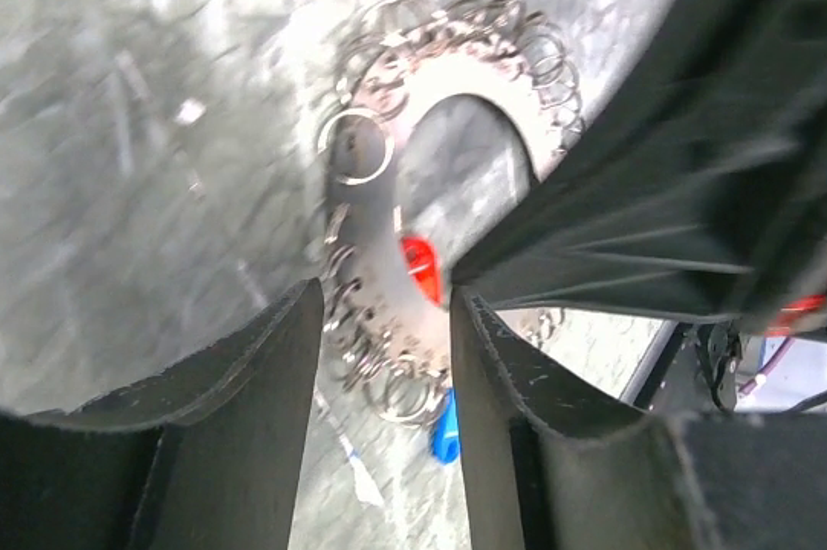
The left/right gap between the gripper fingers and the blue cap measures 2 centimeters to the right.
From where the picture was taken, the blue cap is about 23 centimeters away.
